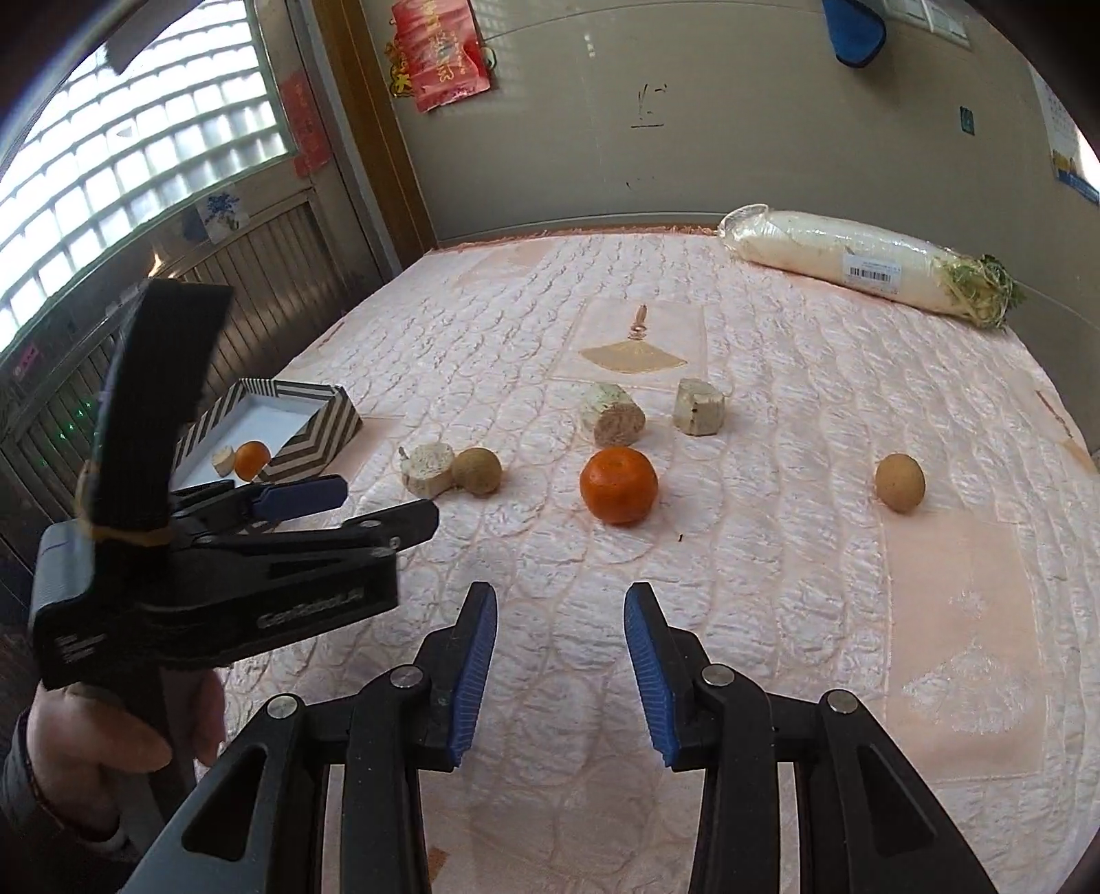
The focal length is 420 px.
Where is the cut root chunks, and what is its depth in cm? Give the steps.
Location: (612, 413)
Edge pixels: (579, 415), (644, 415)
Apparent size = 644 - 579 = 65 px
Physical size ≈ 3.3 cm
Depth = focal length * physical size / apparent size = 420 * 3.3 / 65 = 21.3 cm
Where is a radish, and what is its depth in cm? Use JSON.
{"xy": [867, 269], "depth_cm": 26.7}
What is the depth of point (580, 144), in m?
0.535
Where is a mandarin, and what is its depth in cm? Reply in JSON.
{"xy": [619, 485], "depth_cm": 17.5}
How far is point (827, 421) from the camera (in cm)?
20.4
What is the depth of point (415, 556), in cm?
20.1
